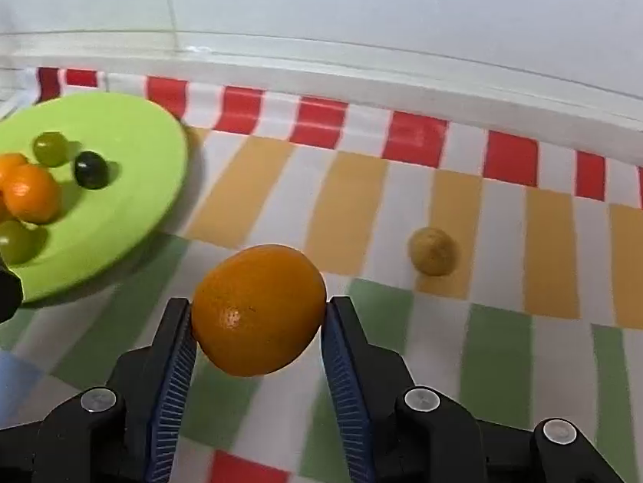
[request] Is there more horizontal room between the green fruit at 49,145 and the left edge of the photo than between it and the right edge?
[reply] no
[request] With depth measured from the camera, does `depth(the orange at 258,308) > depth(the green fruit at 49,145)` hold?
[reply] no
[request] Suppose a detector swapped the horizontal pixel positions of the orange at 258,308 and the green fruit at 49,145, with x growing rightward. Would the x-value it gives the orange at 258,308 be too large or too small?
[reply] too small
